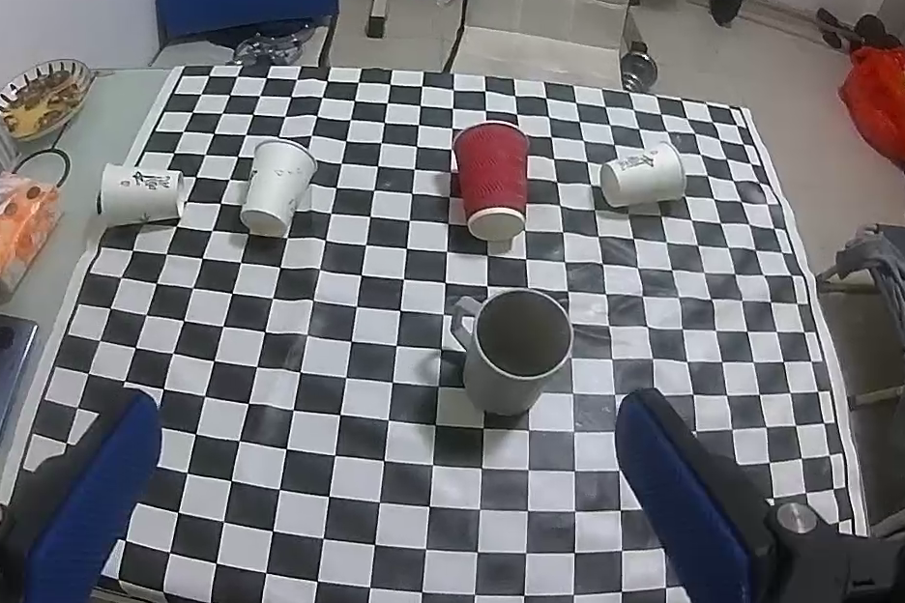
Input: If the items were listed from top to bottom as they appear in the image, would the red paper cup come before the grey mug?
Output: yes
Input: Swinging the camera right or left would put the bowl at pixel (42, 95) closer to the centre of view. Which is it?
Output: left
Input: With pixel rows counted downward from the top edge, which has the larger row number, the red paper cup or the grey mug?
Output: the grey mug
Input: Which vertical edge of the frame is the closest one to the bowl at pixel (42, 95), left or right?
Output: left
